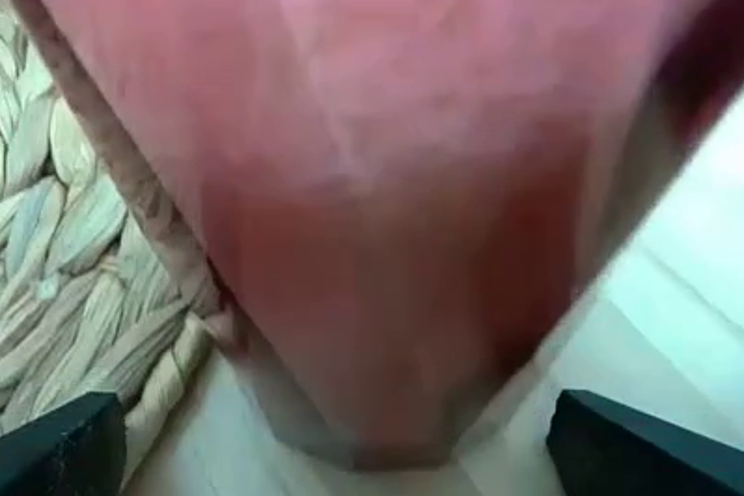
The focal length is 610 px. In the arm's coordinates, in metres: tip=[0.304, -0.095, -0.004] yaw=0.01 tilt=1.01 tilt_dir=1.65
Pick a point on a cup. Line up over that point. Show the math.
Cup: at (388, 207)
Where the gripper would land: (350, 414)
Offset right in the picture ≈ 0.006 m
Offset up in the picture ≈ -0.007 m (measured in the arm's xy plane; from this camera angle, the point appears above the landing spot)
Picture right, in the arm's axes = (cos(yaw), sin(yaw)) = (cos(0.01), sin(0.01)) = (1.000, 0.010)
Picture up, in the arm's axes = (-sin(yaw), cos(yaw)) = (-0.010, 1.000)
Move = offset right · picture right + offset up · picture up = 0.006 · (1.000, 0.010) + (-0.007) · (-0.010, 1.000) = (0.006, -0.007) m
Target = tip + move = (0.304, -0.095) + (0.006, -0.007) = (0.310, -0.102) m
Distance to move = √(0.006² + (-0.007)²) = 0.009 m
Lined up before the move (within 0.02 m)? 0.009 < 0.02, so yes
